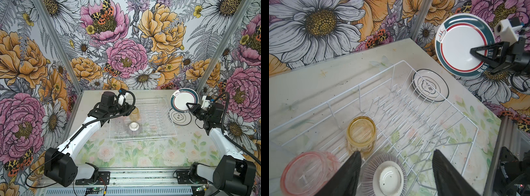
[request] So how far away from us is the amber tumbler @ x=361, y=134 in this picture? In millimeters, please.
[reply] That's 237 mm.
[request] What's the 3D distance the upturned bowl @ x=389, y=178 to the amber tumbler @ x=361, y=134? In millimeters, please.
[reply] Close to 105 mm.
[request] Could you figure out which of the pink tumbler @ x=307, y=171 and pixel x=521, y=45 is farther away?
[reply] Pixel x=521, y=45, by depth.
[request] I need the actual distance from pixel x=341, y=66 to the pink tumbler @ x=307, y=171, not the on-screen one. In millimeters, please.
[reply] Somewhere around 366 mm.
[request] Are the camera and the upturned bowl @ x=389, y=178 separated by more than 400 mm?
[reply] No
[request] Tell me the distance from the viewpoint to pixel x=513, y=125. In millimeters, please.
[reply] The camera is 599 mm from pixel x=513, y=125.
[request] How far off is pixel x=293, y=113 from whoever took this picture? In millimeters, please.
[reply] Close to 314 mm.
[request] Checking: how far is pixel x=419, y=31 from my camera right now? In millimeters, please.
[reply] It's 753 mm away.
